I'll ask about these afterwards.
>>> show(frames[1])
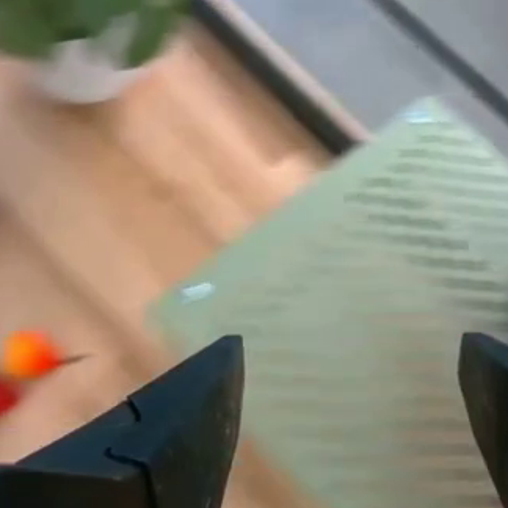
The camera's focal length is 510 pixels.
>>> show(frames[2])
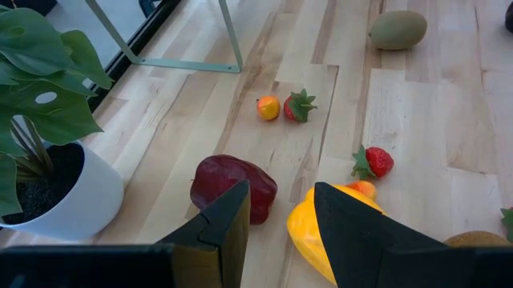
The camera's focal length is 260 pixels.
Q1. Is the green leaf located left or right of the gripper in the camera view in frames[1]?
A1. Left.

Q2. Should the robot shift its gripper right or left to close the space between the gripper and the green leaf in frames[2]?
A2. Left.

